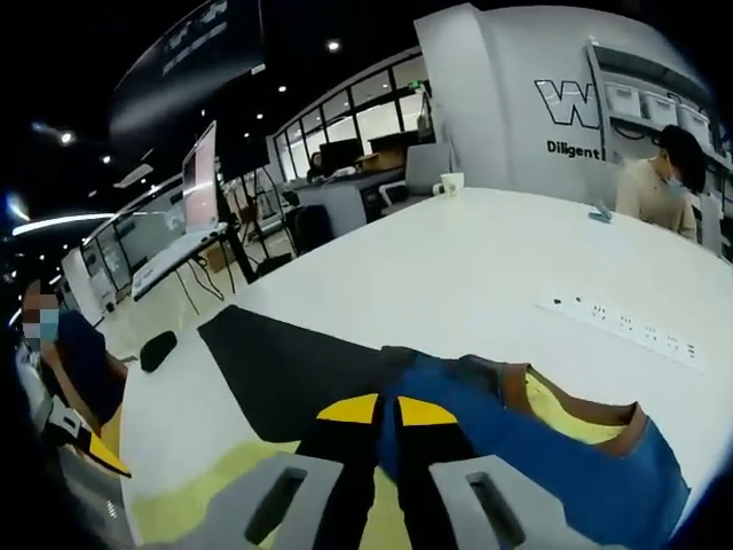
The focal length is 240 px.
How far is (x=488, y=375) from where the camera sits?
18.7cm

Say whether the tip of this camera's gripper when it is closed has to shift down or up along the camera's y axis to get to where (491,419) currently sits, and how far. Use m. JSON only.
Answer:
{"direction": "down", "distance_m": 0.045}

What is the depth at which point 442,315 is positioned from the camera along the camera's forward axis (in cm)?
28.1

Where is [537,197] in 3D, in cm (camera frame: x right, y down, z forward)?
(53.2, -29.8, 64.6)

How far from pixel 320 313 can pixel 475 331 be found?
0.684 feet

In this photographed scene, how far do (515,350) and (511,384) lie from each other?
0.168 ft

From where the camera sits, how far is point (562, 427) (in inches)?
4.76

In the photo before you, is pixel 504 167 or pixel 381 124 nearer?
pixel 504 167

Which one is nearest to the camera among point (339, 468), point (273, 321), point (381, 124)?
point (339, 468)

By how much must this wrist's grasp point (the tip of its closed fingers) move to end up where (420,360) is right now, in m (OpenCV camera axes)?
(0.029, 0.015, 0.095)

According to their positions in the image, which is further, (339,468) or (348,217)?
(348,217)

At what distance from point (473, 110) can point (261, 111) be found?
4.575 metres

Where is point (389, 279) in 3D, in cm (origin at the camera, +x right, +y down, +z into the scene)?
(1.8, -1.2, 37.8)

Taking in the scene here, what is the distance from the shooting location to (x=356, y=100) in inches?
131.17

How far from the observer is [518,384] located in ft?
0.549

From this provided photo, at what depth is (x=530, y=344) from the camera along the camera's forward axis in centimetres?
21.0

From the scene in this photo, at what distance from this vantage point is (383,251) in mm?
474

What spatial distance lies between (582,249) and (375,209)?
6.277 ft

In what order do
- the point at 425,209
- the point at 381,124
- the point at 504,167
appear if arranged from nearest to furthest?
the point at 425,209 → the point at 504,167 → the point at 381,124

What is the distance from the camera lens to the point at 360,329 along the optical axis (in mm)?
291

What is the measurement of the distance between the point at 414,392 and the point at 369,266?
0.894ft

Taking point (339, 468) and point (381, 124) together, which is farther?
point (381, 124)

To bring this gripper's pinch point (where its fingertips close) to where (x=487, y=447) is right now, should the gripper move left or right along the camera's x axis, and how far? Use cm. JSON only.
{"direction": "right", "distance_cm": 6.5}

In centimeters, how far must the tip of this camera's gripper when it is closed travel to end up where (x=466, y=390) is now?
8.7

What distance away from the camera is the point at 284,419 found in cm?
18.8

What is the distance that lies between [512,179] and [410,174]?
1.041 metres

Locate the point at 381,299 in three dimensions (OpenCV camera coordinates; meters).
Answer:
(0.005, 0.018, 0.334)
